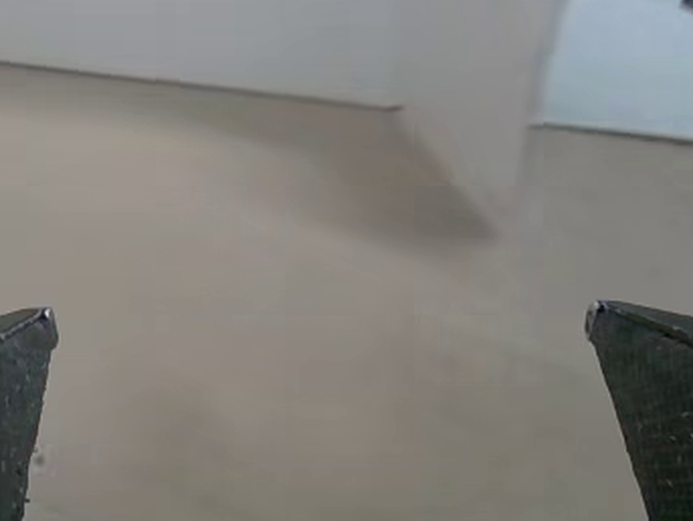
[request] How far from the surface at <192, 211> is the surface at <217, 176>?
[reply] ~15 mm
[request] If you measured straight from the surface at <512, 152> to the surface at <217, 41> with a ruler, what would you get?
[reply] ~93 mm
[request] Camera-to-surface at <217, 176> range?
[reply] ~193 mm
